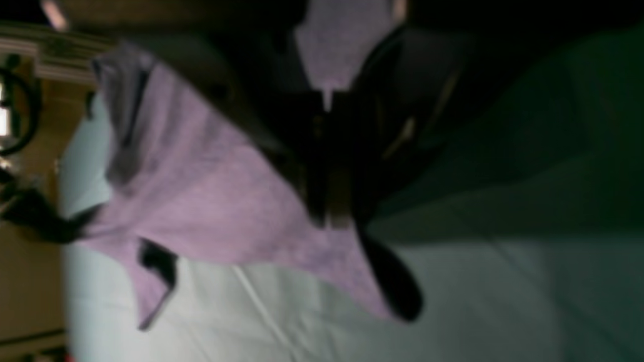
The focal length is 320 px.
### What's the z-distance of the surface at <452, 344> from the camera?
6.1 inches

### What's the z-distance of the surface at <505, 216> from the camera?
5.3 inches

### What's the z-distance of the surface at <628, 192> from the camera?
4.2 inches

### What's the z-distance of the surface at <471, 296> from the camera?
5.8 inches

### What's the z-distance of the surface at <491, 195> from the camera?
5.5 inches

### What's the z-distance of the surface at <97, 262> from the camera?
28.1 inches

